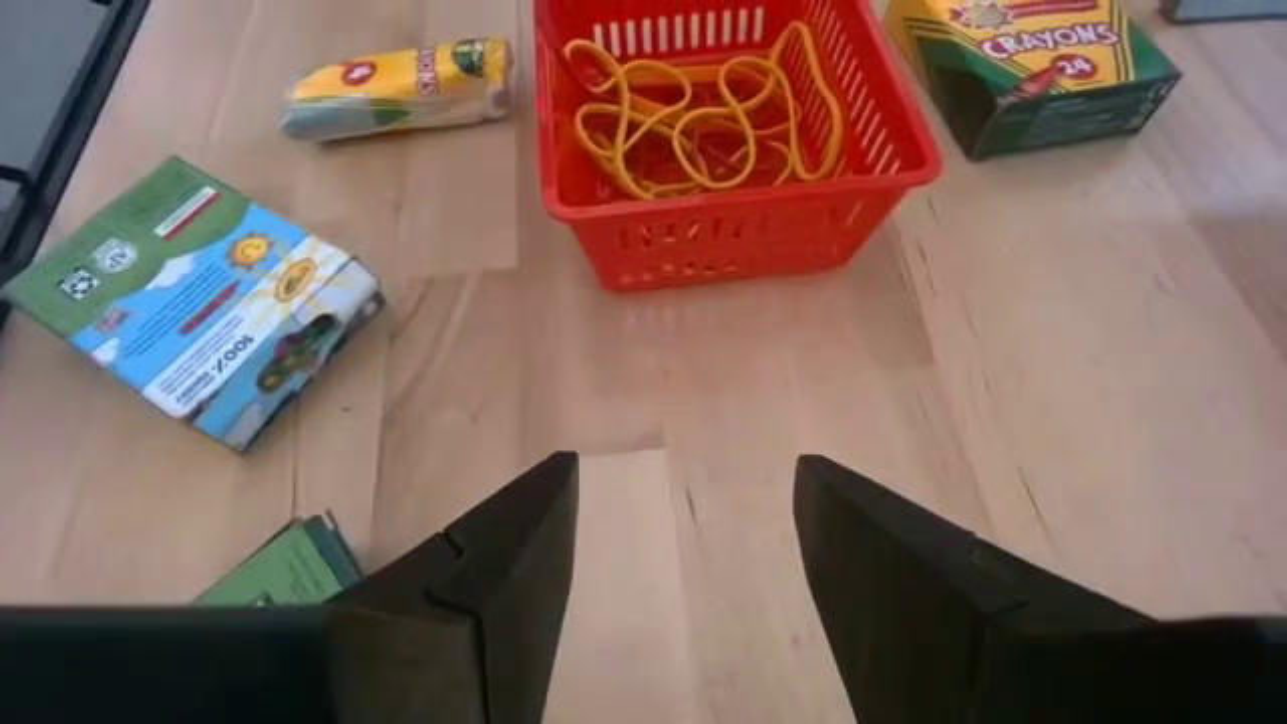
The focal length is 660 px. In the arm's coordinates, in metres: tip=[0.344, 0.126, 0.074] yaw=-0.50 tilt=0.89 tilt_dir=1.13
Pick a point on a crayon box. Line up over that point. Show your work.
Crayon box: at (1042, 71)
Spot straight below the gripper: (695, 589)
Offset right in the image: about 0.140 m
Offset up in the image: about 0.182 m
Image right, in the arm's axes = (cos(yaw), sin(yaw)) = (cos(-0.50), sin(-0.50)) = (0.878, -0.479)
Image up, in the arm's axes = (-sin(yaw), cos(yaw)) = (0.479, 0.878)
Move = offset right * image right + offset up * image up = 0.140 * (0.878, -0.479) + 0.182 * (0.479, 0.878) = (0.210, 0.093) m
Target = tip + move = (0.344, 0.126) + (0.210, 0.093) = (0.554, 0.219) m
Distance to move = sqrt(0.210^2 + 0.093^2) = 0.230 m
Lined up before the move (within 0.02 m)? 0.230 >= 0.02, so no
